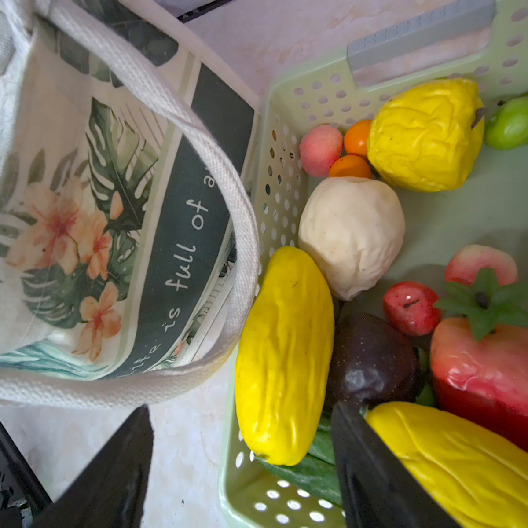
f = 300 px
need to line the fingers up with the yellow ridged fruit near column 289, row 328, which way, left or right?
right
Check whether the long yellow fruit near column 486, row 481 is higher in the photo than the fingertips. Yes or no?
no
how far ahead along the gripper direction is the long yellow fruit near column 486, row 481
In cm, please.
0.6 centimetres
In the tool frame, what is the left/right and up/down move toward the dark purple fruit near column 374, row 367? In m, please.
0.078 metres to the right and 0.044 metres down
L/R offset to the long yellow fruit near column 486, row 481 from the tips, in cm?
10.3 centimetres to the right
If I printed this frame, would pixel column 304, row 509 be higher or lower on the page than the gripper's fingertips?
lower
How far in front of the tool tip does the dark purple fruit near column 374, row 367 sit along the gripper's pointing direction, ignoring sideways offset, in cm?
6.0 centimetres
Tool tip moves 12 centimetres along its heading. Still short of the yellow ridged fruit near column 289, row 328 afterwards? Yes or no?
no
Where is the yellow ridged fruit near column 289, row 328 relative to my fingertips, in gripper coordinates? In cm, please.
3.0 centimetres to the right, 2.6 centimetres down and 7.1 centimetres forward
